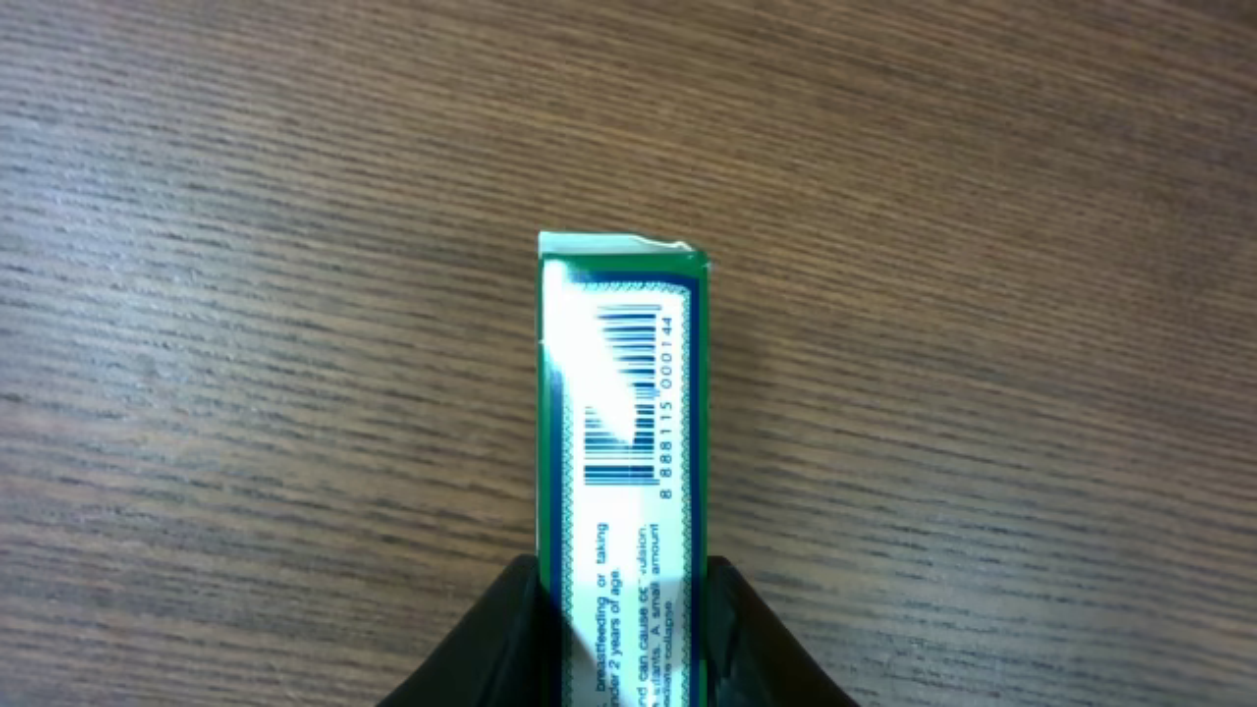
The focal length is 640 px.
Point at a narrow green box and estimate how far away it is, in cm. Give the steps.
Location: (621, 283)
Opposite edges: (539, 470), (706, 470)
Apparent span = 706 - 539 = 167 px
Real span ≈ 2.1 cm
Depth = focal length × real span / apparent span = 640 × 2.1 / 167 = 8.0 cm
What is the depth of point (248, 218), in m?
0.115
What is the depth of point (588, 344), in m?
0.078
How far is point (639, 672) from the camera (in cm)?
8.0
